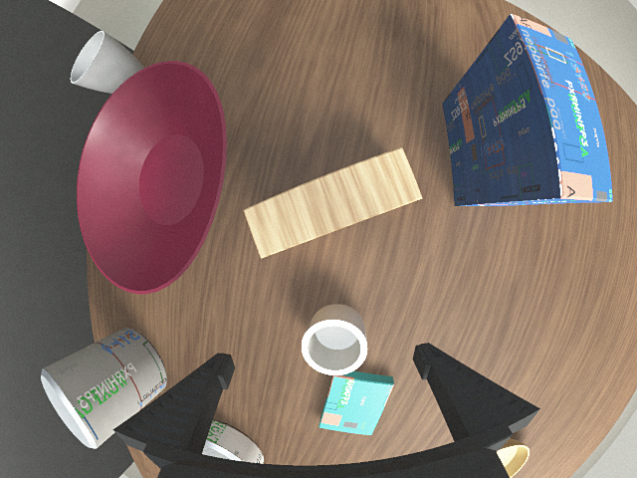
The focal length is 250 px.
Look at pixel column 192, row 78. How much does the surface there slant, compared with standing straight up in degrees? 37 deg.
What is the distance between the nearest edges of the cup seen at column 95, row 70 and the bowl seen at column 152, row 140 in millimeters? 29 mm.
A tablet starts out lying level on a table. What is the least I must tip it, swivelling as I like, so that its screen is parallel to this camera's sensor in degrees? 10 deg.
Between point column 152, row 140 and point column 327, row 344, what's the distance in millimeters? 198 mm.
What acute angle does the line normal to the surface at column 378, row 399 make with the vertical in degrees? 0 deg.
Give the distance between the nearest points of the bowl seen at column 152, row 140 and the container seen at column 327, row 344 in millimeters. 71 mm.
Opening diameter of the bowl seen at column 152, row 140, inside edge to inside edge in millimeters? 144 mm.
